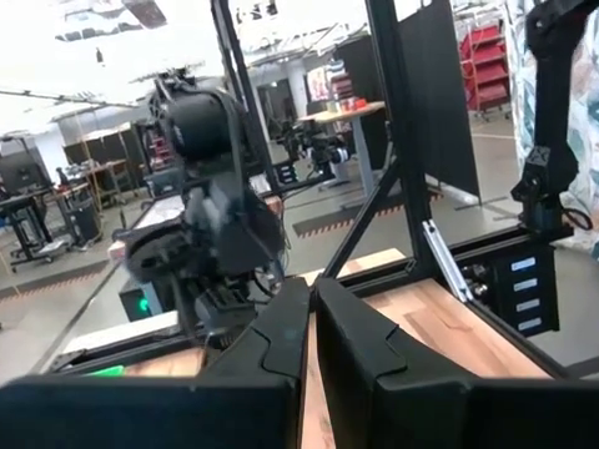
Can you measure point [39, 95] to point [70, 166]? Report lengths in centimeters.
Approximately 97.2 cm.
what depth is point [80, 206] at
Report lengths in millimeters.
Depth: 5077 mm.
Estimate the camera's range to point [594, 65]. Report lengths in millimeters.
2026 mm from the camera.
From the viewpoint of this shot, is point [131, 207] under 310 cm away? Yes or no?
No
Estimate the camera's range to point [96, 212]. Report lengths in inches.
About 205.1 in from the camera.
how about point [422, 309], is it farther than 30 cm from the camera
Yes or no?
Yes
